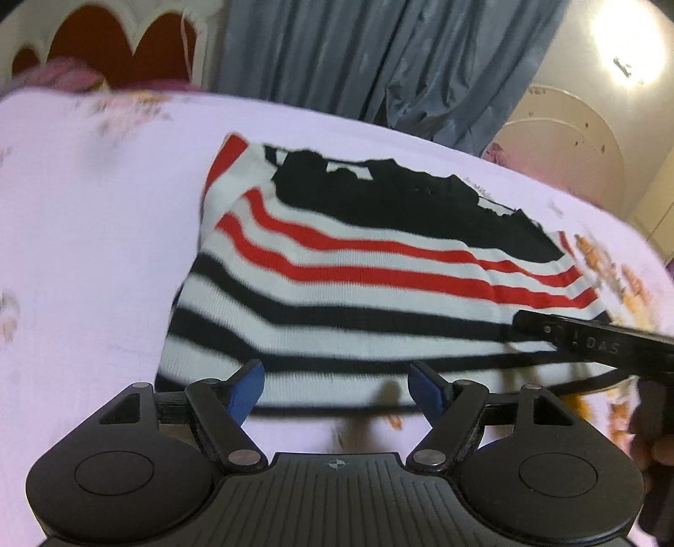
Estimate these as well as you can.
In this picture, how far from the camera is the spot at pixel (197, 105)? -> 381 mm.
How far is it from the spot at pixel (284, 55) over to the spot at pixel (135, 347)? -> 1490 mm.
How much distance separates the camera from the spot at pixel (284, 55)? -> 1132 mm.
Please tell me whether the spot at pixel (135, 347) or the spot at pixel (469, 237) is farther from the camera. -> The spot at pixel (469, 237).
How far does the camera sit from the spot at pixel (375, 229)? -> 266 mm.
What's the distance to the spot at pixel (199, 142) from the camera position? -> 306 mm.
